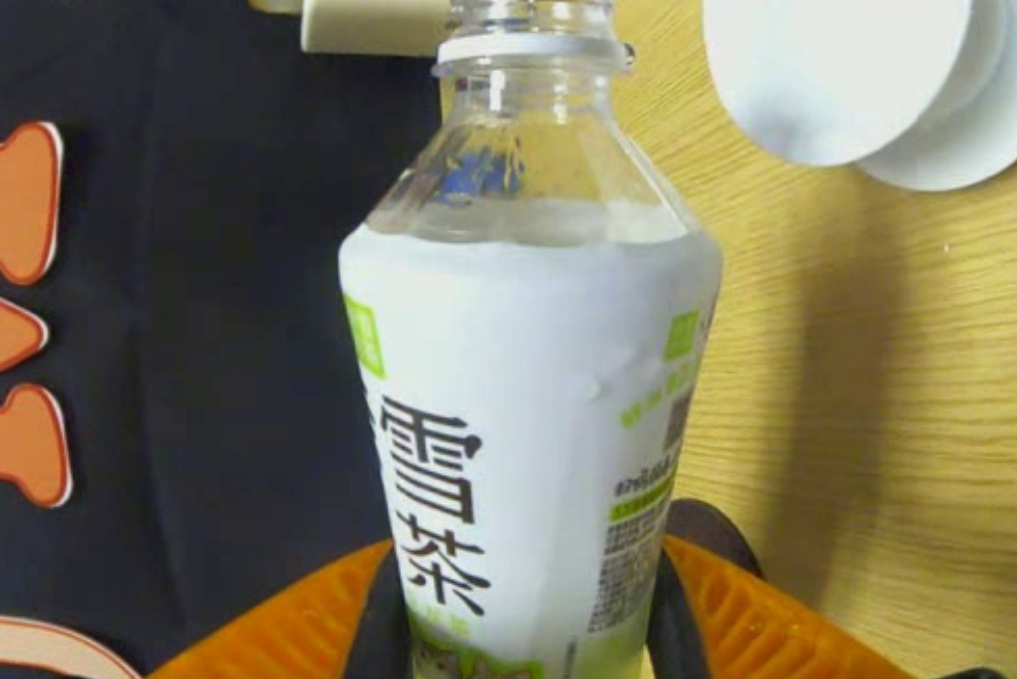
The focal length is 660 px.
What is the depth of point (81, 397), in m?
0.438
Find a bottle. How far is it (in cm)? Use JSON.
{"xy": [532, 260], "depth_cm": 7.5}
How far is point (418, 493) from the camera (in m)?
0.087
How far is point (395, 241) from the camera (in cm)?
8.1
